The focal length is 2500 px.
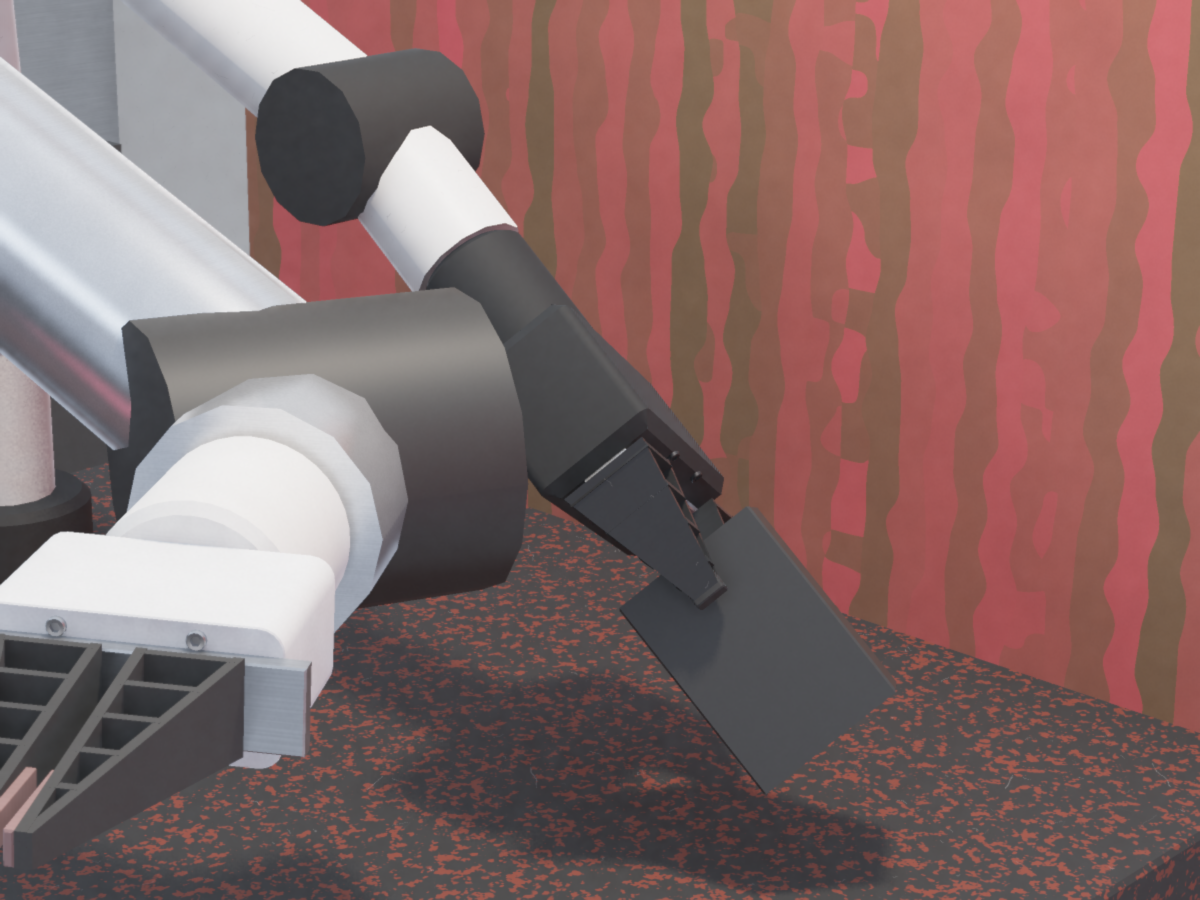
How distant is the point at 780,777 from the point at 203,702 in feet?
1.105

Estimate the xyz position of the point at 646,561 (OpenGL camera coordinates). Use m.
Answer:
(0.016, -0.038, -0.851)

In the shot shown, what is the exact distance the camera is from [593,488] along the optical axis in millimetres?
844

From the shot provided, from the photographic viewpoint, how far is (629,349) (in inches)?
46.68

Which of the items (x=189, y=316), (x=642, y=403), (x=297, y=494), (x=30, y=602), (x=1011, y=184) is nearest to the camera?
(x=30, y=602)

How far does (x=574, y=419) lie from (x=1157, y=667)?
301 mm

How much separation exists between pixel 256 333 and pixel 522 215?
0.489 metres

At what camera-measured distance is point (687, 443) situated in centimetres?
90.9

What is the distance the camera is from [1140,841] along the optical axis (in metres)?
0.920

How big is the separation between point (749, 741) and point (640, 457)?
0.351ft

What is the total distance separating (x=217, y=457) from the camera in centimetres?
67.5

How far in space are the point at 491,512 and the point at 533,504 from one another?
506 millimetres

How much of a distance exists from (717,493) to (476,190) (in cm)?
14.7

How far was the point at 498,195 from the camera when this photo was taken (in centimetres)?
122.4

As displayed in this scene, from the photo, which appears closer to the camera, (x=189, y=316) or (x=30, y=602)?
(x=30, y=602)

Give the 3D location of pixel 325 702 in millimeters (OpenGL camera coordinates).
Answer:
(-113, -104, -1029)

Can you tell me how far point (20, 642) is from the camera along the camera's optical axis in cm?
58.4

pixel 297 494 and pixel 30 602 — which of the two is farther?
pixel 297 494

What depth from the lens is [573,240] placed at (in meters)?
1.195

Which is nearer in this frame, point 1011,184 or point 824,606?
point 824,606

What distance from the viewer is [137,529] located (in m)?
0.639

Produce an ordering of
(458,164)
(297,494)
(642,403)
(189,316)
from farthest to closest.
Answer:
(458,164) > (642,403) > (189,316) > (297,494)

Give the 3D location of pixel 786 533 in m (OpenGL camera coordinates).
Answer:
(0.085, -0.038, -1.143)
